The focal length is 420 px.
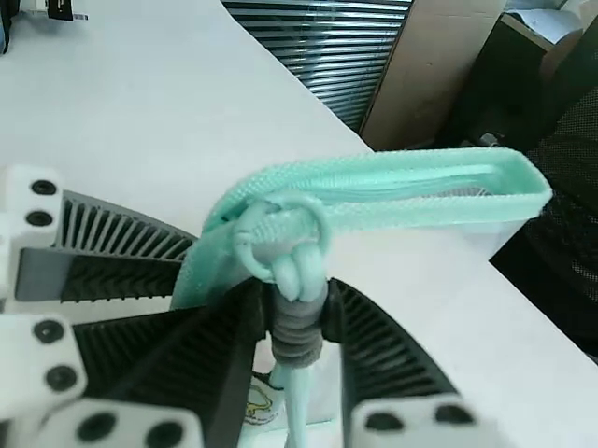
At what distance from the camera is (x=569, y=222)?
2.503ft

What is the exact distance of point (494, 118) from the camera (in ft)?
4.874

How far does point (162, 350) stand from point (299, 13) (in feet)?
2.830

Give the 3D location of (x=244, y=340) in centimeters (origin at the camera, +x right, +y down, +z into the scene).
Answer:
(-1.6, 2.9, 10.5)

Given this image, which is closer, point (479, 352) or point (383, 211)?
point (383, 211)

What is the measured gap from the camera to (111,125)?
1.260 feet

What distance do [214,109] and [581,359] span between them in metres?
0.436

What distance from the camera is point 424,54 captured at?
1.147 meters

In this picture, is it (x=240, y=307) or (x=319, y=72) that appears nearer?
(x=240, y=307)

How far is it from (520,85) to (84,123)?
1.415 m

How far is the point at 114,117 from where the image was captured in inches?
15.46

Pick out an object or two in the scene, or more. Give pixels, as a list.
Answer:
- knotted zip-pull cord (280, 245)

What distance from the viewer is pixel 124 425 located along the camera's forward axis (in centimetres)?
7.1

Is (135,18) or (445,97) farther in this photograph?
(445,97)

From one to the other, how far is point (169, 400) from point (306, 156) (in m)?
0.385

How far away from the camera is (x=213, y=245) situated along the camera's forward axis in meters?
0.124

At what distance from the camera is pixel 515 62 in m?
1.341

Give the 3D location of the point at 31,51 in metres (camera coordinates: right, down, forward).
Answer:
(-0.273, -0.170, 0.414)
